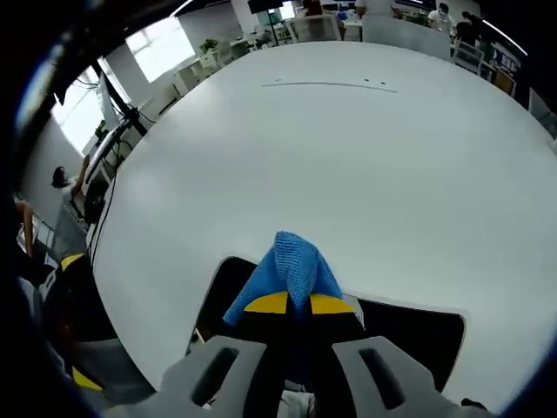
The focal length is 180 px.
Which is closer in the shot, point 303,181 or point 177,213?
point 303,181

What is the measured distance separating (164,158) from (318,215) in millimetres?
339

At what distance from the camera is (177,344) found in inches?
5.00

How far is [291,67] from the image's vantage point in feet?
1.329

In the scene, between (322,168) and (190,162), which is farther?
(190,162)

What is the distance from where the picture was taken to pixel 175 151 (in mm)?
304

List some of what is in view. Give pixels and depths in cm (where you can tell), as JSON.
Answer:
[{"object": "dark mirror", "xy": [418, 335]}, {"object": "blue cleaning cloth", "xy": [287, 266], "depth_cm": 10.4}]

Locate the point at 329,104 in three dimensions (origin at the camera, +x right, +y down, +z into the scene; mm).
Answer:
(67, -171, 254)

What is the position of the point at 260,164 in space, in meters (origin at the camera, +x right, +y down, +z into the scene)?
(-0.033, -0.057, 0.216)

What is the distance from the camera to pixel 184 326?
13.7 centimetres

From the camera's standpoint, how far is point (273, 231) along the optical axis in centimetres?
16.7

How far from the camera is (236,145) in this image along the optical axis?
25.0 centimetres

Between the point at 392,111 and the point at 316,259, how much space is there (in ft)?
0.846

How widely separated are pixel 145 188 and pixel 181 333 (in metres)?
0.279

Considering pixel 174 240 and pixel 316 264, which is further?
pixel 174 240

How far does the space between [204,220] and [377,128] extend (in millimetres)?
246

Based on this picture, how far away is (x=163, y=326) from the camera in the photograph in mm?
139

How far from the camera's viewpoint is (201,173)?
239 millimetres
